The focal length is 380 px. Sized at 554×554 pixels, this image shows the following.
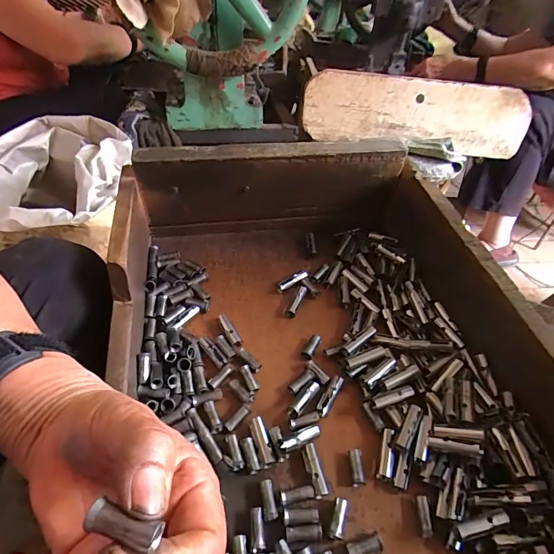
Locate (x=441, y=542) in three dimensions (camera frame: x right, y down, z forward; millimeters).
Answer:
(116, 188, 267)

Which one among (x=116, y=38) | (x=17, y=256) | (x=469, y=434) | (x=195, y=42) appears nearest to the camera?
(x=469, y=434)

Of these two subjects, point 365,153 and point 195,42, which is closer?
point 365,153

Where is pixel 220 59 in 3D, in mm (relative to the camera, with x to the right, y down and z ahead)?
(-113, -438, 759)

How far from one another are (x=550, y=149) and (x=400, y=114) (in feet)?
1.648

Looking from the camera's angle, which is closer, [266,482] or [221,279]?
[266,482]

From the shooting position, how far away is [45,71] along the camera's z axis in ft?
3.079

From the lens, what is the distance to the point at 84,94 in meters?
1.010

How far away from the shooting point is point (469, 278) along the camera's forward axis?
1.634 ft

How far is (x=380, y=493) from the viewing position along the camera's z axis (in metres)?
0.287

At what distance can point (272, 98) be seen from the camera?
1078 millimetres

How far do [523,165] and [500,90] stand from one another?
0.913ft

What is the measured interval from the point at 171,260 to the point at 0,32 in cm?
75.1

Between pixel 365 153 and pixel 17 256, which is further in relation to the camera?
pixel 365 153

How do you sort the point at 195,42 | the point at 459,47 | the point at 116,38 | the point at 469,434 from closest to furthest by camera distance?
1. the point at 469,434
2. the point at 195,42
3. the point at 116,38
4. the point at 459,47

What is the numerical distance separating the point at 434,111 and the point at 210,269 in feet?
2.580

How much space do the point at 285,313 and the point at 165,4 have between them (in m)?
0.607

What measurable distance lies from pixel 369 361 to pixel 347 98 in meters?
0.768

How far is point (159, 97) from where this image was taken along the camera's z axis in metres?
1.052

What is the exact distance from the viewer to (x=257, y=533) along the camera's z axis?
0.850 ft

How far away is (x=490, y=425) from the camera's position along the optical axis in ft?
0.964

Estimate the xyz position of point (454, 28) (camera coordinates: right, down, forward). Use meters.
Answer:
(0.773, -1.081, 1.639)

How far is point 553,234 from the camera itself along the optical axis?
58.57 inches
